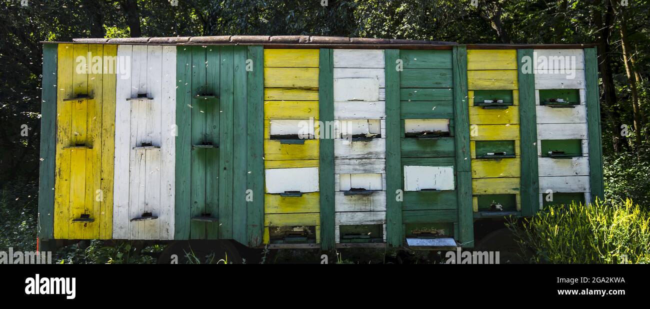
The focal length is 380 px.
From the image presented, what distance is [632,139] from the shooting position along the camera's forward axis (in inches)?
324

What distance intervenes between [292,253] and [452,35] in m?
8.31

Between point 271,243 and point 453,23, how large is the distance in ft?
27.6

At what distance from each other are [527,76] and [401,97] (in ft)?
5.09

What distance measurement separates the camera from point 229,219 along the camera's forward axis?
4309 millimetres

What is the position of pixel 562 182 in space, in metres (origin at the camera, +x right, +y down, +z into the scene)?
(2.84, 0.33, 4.54)

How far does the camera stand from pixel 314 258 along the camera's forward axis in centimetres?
573

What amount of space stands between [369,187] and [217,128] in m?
1.87

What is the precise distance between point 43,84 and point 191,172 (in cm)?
195

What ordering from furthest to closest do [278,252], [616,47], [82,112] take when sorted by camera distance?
[616,47] → [278,252] → [82,112]

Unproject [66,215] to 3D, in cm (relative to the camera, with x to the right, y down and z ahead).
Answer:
(-289, 68, 425)

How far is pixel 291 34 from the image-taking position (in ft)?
31.5

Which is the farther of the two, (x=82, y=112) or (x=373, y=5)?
(x=373, y=5)

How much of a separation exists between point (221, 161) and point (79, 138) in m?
1.60

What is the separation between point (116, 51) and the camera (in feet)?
14.1

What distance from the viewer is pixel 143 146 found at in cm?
426

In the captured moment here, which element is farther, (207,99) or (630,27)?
(630,27)

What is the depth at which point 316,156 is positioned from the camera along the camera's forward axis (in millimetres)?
4348

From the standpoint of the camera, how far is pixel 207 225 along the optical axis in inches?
170

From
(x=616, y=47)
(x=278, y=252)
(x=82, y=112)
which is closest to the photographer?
(x=82, y=112)

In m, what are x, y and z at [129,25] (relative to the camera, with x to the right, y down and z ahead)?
(-6.12, -4.02, 11.87)

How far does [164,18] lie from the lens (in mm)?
12023

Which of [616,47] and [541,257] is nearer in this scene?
[541,257]
